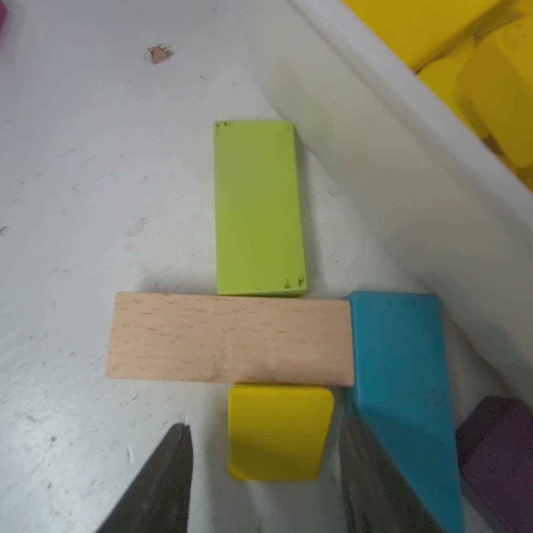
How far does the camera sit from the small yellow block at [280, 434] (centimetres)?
approximately 9.2 centimetres

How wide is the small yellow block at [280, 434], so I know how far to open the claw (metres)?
approximately 0.027 metres

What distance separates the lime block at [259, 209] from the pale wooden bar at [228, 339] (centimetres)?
approximately 4.1 centimetres

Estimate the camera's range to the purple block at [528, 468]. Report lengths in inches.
approximately 3.6 inches

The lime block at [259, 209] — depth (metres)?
approximately 0.112 metres

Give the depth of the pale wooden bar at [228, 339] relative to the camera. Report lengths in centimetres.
approximately 9.9 centimetres

